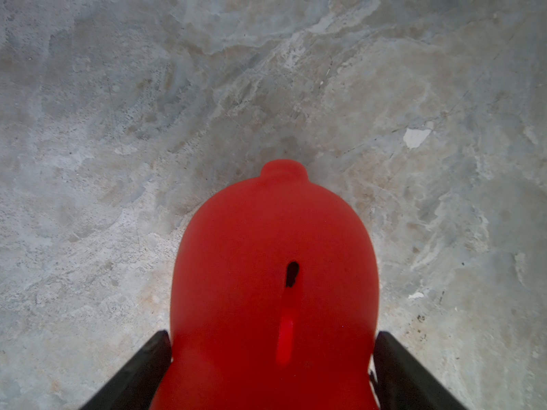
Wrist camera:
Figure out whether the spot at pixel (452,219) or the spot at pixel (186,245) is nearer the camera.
spot at pixel (186,245)
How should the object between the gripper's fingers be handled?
Grip it gently on both sides so its smooth, curved surface doesn't slip.
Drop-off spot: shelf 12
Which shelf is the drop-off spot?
shelf 12
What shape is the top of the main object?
rounded, like a dome
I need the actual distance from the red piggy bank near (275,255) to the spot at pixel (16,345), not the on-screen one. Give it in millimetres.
243
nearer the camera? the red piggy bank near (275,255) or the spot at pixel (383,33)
red piggy bank near (275,255)
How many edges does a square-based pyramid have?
eight
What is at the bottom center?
a red object with a slot
